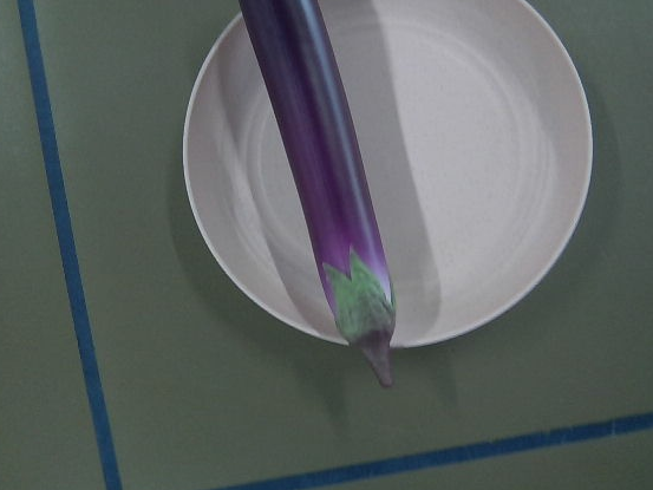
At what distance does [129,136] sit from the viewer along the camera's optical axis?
0.345 meters

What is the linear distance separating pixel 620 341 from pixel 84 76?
1.210 feet

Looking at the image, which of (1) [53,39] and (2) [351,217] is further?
(1) [53,39]

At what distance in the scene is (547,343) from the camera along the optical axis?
332mm

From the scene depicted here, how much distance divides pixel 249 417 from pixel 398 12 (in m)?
0.263

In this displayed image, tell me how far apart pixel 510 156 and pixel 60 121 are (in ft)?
0.920

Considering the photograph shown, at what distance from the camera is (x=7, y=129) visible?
349mm

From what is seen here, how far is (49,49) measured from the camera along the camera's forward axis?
1.141 feet

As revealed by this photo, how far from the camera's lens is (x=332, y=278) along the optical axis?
0.294 m

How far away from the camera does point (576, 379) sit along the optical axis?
331 mm

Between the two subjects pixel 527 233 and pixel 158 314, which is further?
pixel 158 314

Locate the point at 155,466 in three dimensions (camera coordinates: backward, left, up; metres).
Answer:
(-0.345, 0.107, -0.139)

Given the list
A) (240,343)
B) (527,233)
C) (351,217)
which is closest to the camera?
(351,217)

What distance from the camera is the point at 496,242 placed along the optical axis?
12.79 inches

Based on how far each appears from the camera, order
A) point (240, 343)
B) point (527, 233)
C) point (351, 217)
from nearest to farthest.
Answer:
1. point (351, 217)
2. point (527, 233)
3. point (240, 343)

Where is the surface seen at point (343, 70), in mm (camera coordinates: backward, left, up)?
(-332, -10, 106)

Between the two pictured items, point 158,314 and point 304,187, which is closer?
point 304,187

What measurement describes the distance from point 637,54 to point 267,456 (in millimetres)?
331

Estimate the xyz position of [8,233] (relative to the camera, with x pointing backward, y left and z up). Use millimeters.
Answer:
(-349, 203, 8)

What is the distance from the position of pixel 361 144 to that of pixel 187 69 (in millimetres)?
120

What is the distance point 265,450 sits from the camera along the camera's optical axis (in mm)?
341

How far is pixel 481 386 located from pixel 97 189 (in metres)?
0.268

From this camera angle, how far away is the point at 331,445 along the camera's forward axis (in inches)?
13.35
